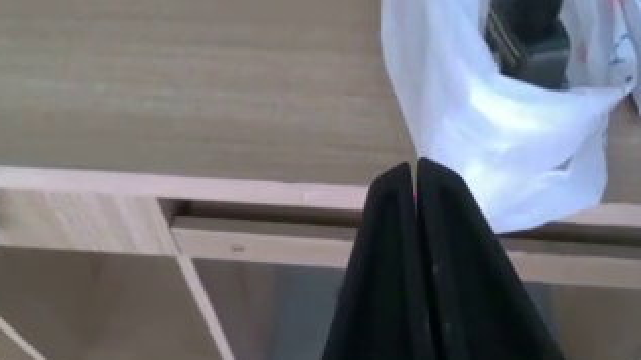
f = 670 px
**Find out if the bag at (481, 141) is farther than 260 millimetres from the camera
Yes or no?**
Yes

**Depth reading at the point at (165, 108)? Measure in mm. Just the number.**
521

**Say the depth of the point at (265, 212). Measure in mm. Just the number.**
574

**Range to the point at (330, 123)? Measure in mm. Just the number.**
509

**please estimate depth for the point at (546, 135)
Measure in mm. Just the number.**
382

**The point at (625, 338) vs the point at (119, 334): is the first one farther from the camera? Yes or no?**
No

**The point at (625, 338) to the bag at (481, 141), how far? Measure in mm. Just the number.**
556

**depth from camera for the point at (15, 173)
Measure in mm. Just the number.**
499

